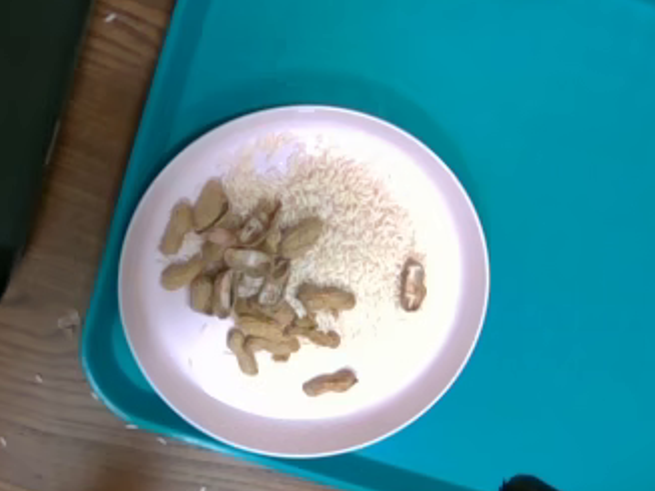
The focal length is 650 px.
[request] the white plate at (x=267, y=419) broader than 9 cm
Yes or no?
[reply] Yes
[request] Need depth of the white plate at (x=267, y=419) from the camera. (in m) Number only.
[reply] 0.363
